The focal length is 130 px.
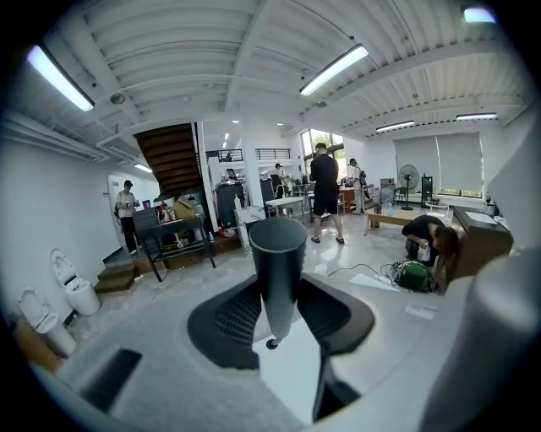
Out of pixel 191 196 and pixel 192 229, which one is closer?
pixel 192 229

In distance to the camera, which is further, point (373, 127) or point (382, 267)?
point (373, 127)

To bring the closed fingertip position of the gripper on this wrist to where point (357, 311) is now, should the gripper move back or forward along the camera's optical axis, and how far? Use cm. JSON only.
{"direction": "back", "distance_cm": 6.0}

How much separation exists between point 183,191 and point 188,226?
68.79 inches

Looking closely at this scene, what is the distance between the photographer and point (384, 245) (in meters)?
1.74

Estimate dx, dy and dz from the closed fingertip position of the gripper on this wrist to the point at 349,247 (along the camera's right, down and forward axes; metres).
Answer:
(1.246, 0.508, 1.821)

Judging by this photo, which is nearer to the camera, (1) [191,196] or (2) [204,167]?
(2) [204,167]

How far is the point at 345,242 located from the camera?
2.12 metres

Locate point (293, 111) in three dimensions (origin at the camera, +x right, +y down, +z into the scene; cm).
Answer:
(46.8, -252.4, 262.6)

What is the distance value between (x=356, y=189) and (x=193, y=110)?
444.4 centimetres

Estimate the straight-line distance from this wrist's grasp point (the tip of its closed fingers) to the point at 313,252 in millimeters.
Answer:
2074

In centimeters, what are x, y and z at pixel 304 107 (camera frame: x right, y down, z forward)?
(70.7, -251.9, 245.0)

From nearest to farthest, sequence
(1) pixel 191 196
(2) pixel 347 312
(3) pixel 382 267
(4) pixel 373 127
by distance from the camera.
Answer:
(2) pixel 347 312
(3) pixel 382 267
(1) pixel 191 196
(4) pixel 373 127

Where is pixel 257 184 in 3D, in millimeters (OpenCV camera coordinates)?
(-347, -607, 2527)

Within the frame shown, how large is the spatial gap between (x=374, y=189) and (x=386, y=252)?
13.864 ft

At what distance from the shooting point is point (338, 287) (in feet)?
0.21

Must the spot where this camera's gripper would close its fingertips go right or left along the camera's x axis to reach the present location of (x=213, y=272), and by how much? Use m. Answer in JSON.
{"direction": "left", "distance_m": 0.957}

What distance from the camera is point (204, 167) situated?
7.442ft

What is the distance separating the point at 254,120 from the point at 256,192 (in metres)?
1.66

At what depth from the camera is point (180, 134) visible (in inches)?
89.03

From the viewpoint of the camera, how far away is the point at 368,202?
4558 millimetres

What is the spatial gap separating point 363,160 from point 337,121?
2.88m

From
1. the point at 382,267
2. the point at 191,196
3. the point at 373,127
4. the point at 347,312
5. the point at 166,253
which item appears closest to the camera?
the point at 347,312

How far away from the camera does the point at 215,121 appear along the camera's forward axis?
2.16 metres

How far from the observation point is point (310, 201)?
3297 millimetres

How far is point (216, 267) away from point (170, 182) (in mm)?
3112

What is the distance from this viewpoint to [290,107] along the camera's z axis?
2427 mm
